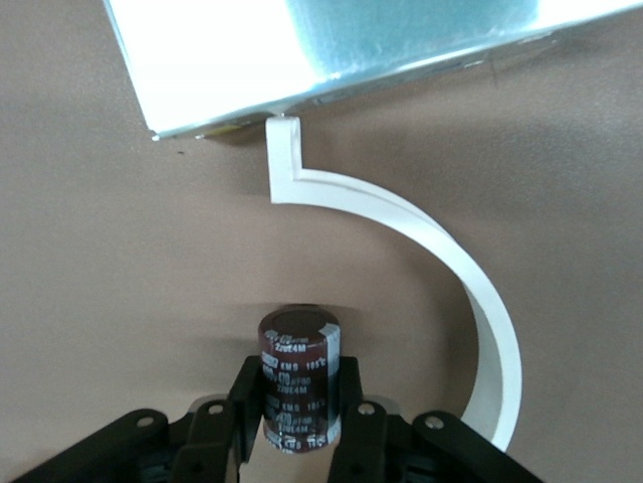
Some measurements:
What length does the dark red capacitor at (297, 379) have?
5.2 centimeters.
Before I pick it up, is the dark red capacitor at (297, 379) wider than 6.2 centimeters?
No.
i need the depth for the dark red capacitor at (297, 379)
13.2 centimeters.
